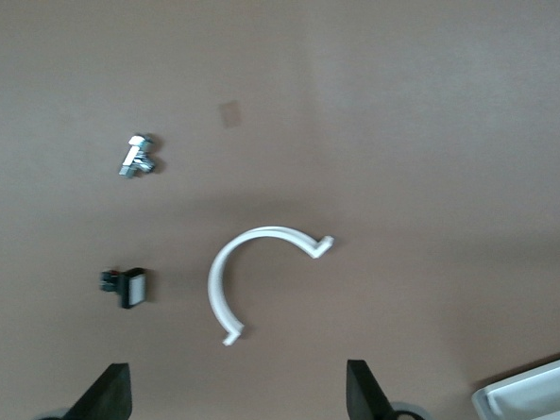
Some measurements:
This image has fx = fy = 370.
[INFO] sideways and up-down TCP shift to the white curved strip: 70 mm right, 18 mm up
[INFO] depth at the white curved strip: 438 mm
